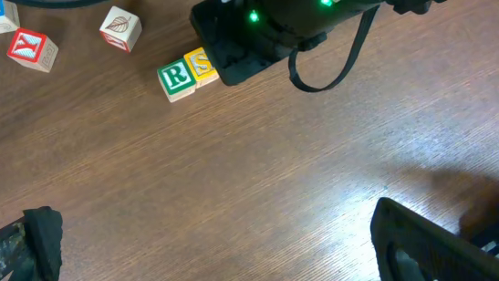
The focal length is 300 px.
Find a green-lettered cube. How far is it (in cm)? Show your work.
Pixel: (175, 75)
Edges: (162, 87), (192, 73)
Apparent span = √((192 − 162)² + (87 − 73)²) = 33 px
Actual span ≈ 3.3 cm
Distance = focal length × actual span / apparent span = 300 × 3.3 / 33 = 30.0 cm
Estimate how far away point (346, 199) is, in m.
0.318
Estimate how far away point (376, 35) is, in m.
0.355
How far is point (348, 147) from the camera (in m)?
0.328
